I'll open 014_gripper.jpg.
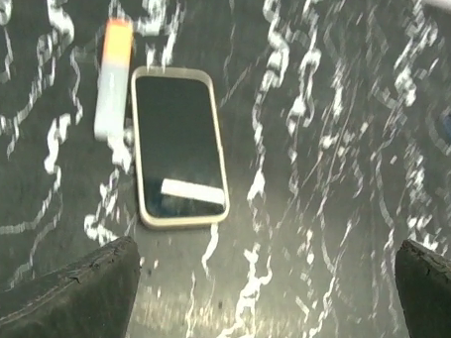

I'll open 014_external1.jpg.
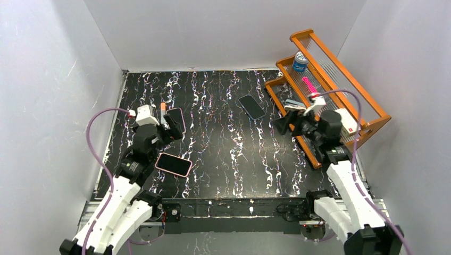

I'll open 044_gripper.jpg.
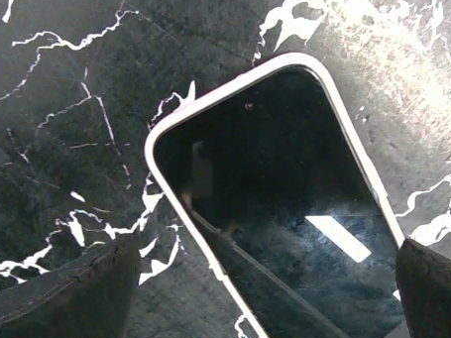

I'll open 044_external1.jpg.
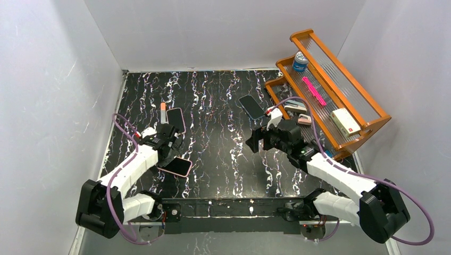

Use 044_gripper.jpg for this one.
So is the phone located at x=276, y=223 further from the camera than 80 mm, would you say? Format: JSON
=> {"result": true}
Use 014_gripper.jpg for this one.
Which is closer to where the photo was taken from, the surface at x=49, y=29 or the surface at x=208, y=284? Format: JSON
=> {"result": "surface at x=208, y=284"}
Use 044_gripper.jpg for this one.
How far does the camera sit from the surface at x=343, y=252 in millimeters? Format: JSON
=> {"result_mm": 181}
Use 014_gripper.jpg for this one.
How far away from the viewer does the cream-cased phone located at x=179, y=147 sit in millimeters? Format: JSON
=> {"result_mm": 388}
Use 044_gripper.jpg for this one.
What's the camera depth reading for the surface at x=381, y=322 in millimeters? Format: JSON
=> {"result_mm": 190}
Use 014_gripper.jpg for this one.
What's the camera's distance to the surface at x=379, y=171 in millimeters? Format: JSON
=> {"result_mm": 450}
